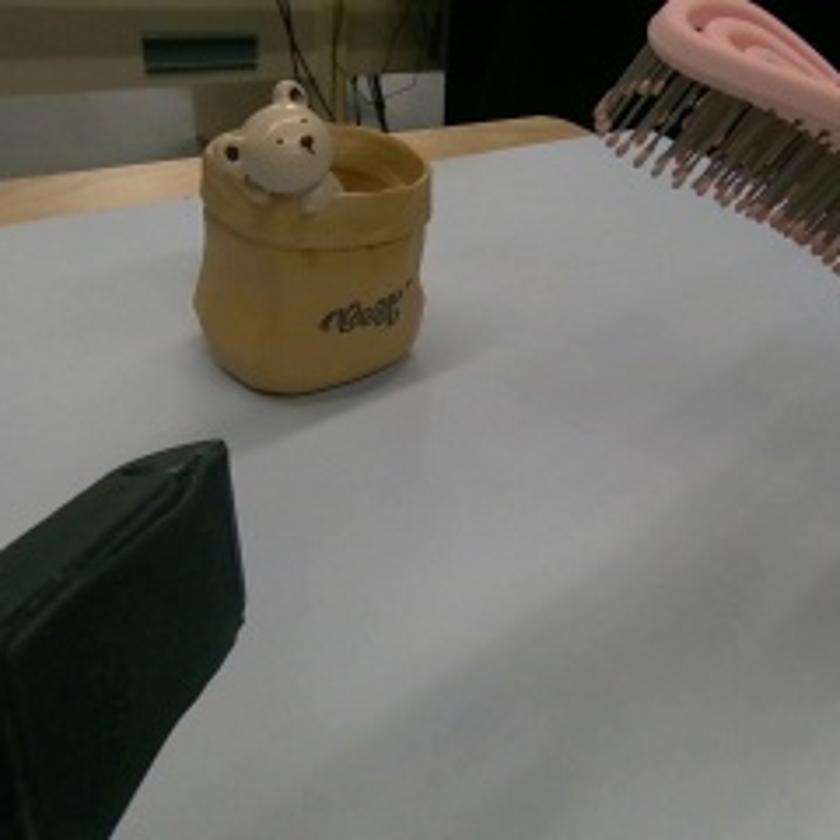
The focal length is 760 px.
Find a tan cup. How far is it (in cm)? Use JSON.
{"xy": [309, 295], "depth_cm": 25.6}
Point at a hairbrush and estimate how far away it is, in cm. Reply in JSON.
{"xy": [733, 113], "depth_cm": 14.7}
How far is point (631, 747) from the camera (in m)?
0.196
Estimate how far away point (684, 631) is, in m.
0.230
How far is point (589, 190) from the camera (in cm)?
50.8
